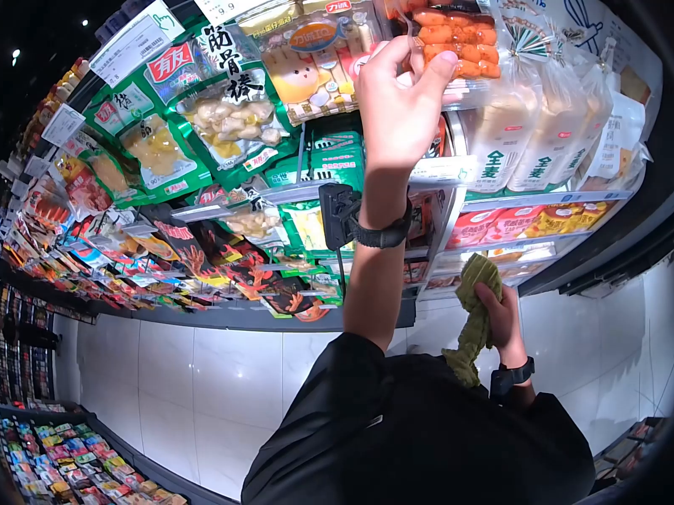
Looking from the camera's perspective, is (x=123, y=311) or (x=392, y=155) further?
(x=123, y=311)

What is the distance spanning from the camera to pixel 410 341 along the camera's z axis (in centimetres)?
156.9

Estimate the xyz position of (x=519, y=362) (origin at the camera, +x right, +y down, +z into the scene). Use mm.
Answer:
(309, 187, 326)

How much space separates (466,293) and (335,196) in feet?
0.889

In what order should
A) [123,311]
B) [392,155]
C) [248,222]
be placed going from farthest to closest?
[123,311], [248,222], [392,155]

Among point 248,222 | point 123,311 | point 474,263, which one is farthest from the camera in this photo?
point 123,311

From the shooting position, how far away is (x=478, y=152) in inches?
14.48

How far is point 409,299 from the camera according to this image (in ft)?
4.587

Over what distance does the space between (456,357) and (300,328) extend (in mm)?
1276

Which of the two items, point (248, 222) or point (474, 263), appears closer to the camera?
point (474, 263)

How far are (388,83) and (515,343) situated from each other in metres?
0.408

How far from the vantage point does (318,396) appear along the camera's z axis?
0.885ft

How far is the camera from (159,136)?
0.295 meters

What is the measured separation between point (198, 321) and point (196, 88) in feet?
6.168

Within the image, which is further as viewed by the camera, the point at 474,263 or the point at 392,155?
the point at 474,263

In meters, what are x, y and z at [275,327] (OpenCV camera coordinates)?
(-0.391, 0.481, 1.578)

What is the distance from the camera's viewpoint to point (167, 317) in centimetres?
173.4

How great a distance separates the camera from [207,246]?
1.926 ft

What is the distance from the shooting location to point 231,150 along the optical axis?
341 millimetres

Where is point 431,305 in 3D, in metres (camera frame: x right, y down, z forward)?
(0.632, 0.358, 1.631)

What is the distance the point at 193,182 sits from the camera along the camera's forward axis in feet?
1.203

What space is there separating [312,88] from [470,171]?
0.214 metres

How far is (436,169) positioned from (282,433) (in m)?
0.353
